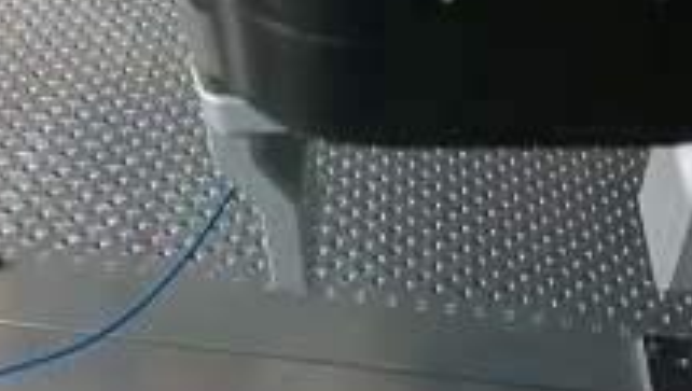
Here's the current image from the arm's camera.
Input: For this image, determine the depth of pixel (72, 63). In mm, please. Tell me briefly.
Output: Approximately 764 mm.
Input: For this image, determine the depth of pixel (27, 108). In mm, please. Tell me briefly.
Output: Approximately 721 mm.
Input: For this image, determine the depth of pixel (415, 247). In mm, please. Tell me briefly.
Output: Approximately 675 mm.
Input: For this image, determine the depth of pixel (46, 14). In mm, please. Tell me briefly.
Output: Approximately 803 mm.
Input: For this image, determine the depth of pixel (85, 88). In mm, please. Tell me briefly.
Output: Approximately 745 mm.
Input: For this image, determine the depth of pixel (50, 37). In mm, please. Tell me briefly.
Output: Approximately 783 mm.
